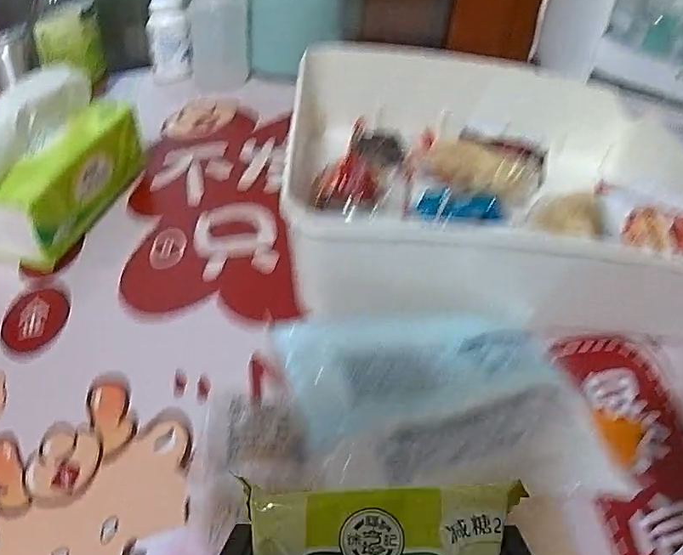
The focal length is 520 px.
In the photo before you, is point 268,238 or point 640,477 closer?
point 640,477

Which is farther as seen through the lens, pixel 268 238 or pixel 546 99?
pixel 546 99

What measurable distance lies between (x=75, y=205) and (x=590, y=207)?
0.377 m

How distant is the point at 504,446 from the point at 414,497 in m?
0.108

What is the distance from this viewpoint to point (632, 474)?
0.853 feet

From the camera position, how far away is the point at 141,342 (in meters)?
0.307

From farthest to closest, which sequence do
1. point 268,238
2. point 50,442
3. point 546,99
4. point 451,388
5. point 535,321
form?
point 546,99, point 268,238, point 535,321, point 50,442, point 451,388

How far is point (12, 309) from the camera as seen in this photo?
12.81 inches

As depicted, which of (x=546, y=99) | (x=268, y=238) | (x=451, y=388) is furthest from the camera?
(x=546, y=99)

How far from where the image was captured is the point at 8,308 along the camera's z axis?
325 mm

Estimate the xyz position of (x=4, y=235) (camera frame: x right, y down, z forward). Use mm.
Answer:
(-251, -47, 336)

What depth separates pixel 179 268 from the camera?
1.162 ft

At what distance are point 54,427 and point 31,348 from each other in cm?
6.9

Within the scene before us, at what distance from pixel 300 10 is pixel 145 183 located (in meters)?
0.250

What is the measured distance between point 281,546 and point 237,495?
114 mm

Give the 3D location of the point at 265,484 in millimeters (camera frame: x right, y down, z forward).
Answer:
(-32, 85, 204)

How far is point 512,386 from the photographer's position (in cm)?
22.8

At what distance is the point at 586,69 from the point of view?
20.50 inches

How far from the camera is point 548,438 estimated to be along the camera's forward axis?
203 millimetres

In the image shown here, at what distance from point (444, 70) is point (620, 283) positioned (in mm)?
252

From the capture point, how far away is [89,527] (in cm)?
22.5

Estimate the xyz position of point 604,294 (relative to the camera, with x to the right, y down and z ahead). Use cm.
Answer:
(16.0, 0.4, 29.3)
